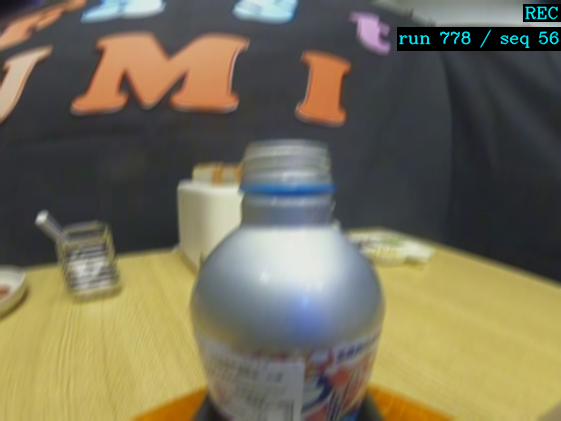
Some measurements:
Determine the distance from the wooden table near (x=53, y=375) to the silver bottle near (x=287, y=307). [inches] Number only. 8.7
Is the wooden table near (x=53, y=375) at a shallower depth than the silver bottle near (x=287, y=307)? no
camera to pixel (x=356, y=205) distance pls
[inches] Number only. 28.1
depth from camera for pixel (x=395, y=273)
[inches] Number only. 15.2
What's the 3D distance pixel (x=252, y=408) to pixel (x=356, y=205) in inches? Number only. 26.0
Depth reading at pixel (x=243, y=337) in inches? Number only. 3.1
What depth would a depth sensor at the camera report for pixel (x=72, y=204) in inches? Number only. 18.9
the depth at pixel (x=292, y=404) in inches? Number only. 3.2
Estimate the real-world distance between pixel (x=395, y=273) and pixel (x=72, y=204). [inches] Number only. 20.8
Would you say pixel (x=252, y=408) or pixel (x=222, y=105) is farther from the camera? pixel (x=222, y=105)
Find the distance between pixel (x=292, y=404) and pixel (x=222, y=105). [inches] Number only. 22.2
